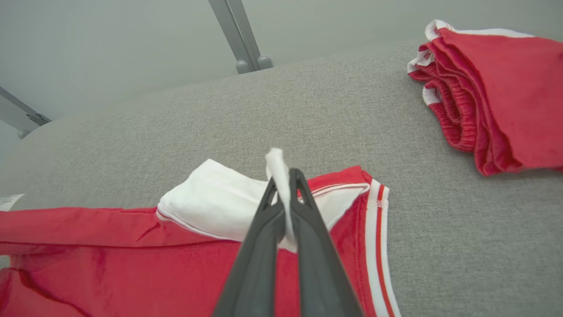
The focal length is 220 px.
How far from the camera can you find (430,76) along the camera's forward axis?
0.23 meters

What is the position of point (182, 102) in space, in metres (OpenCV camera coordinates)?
(-0.158, -0.089, 0.350)

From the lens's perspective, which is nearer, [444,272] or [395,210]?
[444,272]

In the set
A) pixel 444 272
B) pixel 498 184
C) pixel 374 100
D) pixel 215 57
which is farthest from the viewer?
pixel 215 57

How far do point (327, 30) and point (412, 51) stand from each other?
0.31m

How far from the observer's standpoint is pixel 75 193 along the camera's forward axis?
284 mm

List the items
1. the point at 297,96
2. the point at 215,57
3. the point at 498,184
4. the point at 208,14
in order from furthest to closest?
the point at 215,57, the point at 208,14, the point at 297,96, the point at 498,184

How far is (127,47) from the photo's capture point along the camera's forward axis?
24.77 inches

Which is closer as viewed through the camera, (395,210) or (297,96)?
(395,210)

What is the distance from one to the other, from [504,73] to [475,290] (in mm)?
166

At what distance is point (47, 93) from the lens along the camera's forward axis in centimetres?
80.8

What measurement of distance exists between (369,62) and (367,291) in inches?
10.70

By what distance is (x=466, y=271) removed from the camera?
0.15 metres

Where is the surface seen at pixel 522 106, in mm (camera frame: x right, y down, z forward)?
(180, -39, 160)

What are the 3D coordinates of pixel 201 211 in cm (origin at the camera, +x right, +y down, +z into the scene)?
(-4.8, 3.2, 13.3)

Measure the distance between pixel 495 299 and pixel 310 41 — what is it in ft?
1.94

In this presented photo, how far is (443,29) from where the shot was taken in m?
0.20

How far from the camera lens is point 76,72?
721 mm

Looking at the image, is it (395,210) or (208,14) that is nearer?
(395,210)

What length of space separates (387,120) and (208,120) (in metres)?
0.22

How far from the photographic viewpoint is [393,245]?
0.17m

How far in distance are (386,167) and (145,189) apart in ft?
0.84

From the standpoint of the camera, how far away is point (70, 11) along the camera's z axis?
54.9cm
